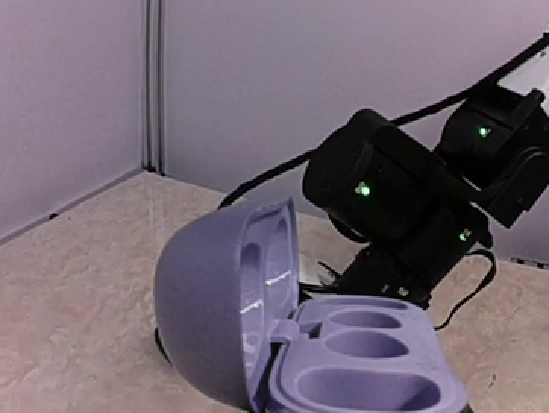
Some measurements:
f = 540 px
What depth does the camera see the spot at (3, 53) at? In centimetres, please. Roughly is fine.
63 cm
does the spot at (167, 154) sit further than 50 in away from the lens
no
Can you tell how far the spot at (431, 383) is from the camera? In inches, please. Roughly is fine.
3 in
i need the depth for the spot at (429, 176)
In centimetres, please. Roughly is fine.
32 cm
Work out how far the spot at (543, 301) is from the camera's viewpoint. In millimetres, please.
582 mm
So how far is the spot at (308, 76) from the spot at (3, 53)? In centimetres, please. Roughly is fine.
44 cm
